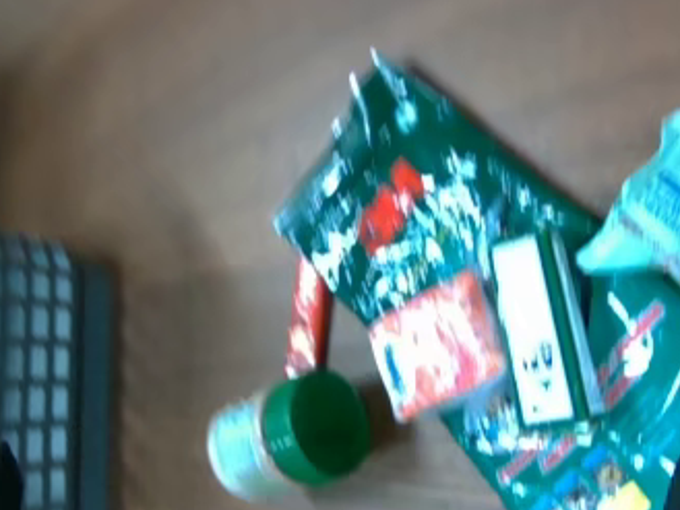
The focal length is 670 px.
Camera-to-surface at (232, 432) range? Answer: Approximately 40.5 cm.
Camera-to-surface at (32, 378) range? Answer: Approximately 59.1 cm.
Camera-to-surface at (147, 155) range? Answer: Approximately 65.3 cm.
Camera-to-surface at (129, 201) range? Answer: Approximately 66.9 cm.
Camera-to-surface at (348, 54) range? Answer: Approximately 47.0 cm.
